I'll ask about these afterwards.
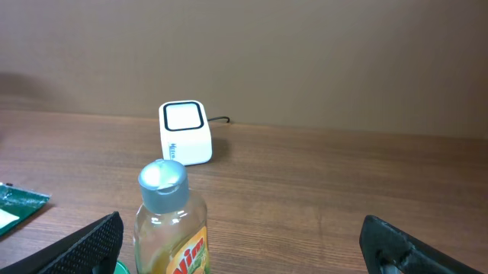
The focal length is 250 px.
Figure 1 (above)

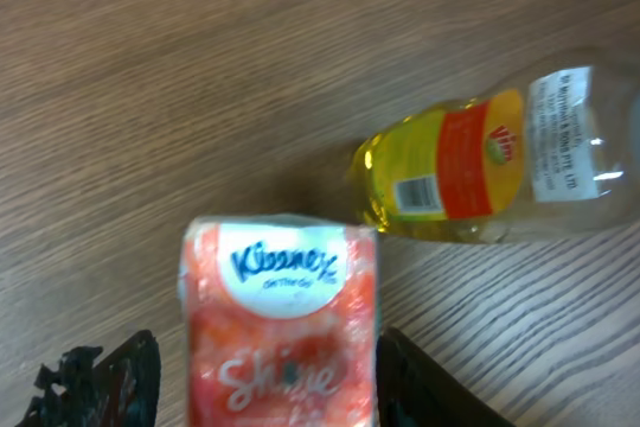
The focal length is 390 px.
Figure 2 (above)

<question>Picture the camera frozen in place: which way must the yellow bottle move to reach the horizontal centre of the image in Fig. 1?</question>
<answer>Right.</answer>
